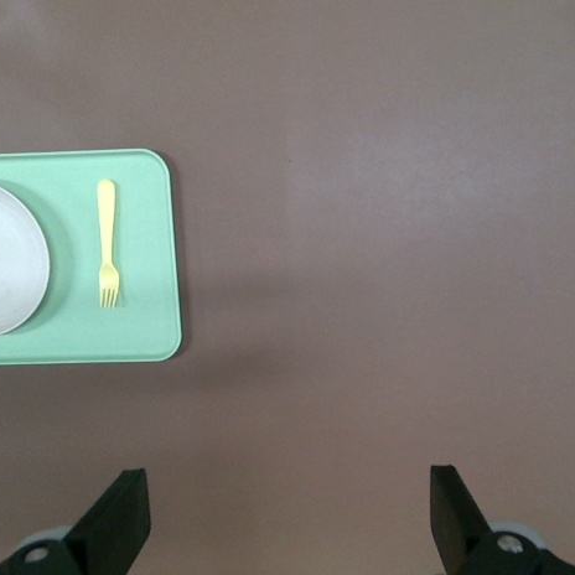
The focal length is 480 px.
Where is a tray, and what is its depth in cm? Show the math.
Position in the image: (68, 331)
Edge pixels: (46, 152), (51, 361)
Span in pixels = √((51 - 46)² + (361 - 152)²) = 209 px
Actual span ≈ 26.5 cm
Depth = focal length · actual span / span in pixels = 480 · 26.5 / 209 = 60.9 cm
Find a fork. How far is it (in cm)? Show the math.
Position in the image: (108, 273)
Edge pixels: (107, 180), (110, 307)
Span in pixels = √((110 - 107)² + (307 - 180)²) = 127 px
Actual span ≈ 15.9 cm
Depth = focal length · actual span / span in pixels = 480 · 15.9 / 127 = 60.1 cm
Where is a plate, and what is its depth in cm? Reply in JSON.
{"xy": [0, 242], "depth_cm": 59.9}
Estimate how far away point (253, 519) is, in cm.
65.5
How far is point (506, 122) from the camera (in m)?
0.568
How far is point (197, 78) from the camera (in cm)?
56.8
